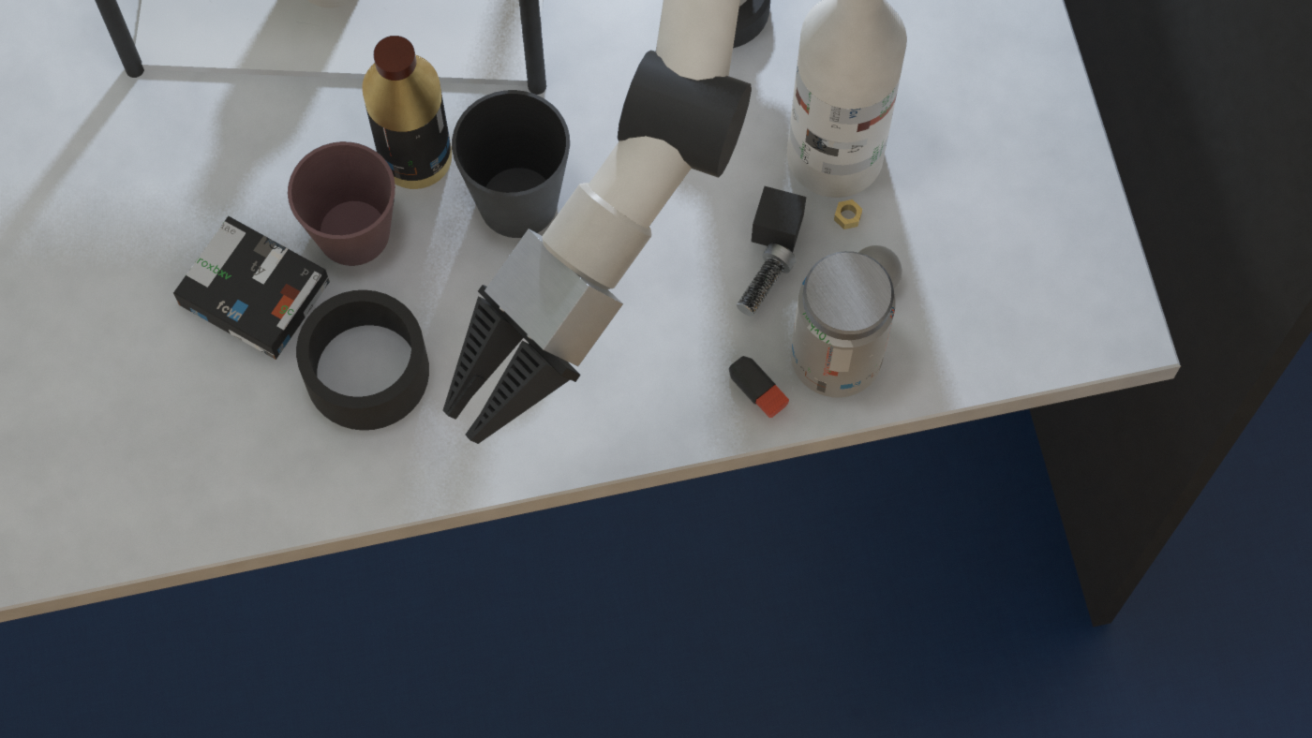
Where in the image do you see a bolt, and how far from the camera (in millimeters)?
[766,277], 1819 millimeters

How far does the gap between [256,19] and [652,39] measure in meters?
0.32

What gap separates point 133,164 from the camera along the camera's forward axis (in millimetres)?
1875

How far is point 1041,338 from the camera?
71.75 inches

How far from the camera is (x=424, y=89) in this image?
5.748 feet

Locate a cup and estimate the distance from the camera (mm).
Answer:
(513, 159), 1859 mm

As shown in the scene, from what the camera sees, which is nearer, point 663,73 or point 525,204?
point 663,73

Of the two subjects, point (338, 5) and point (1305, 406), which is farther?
point (1305, 406)

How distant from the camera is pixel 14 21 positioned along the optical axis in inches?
75.60

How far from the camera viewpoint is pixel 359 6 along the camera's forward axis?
6.284 feet

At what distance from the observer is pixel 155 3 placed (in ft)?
6.29

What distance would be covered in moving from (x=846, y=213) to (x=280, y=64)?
46.3 cm

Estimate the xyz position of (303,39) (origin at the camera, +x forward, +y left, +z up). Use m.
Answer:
(1.904, 0.281, 0.262)

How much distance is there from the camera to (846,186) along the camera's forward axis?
1.85 m

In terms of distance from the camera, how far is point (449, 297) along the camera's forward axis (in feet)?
6.02

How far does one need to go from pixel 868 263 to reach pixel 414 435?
0.37 m

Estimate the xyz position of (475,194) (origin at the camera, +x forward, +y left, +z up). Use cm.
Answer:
(177.9, 13.4, 13.0)

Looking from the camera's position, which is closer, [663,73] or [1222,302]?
[663,73]

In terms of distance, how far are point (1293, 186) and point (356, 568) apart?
4.001 ft
